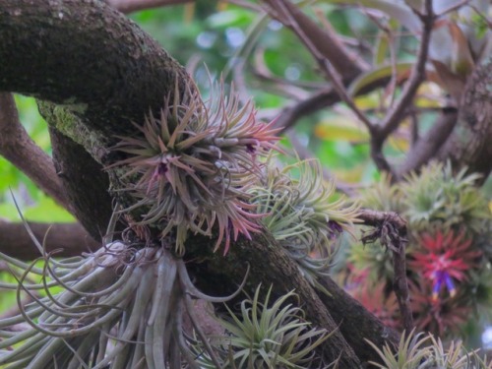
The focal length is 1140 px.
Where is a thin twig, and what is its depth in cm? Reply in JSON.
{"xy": [398, 249], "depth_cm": 131.1}
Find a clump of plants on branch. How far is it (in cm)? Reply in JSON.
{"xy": [196, 166], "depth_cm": 104.9}
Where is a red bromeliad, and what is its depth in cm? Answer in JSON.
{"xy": [445, 260], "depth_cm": 163.6}
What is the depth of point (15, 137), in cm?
147.5
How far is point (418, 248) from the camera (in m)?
1.66
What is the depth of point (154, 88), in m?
1.05
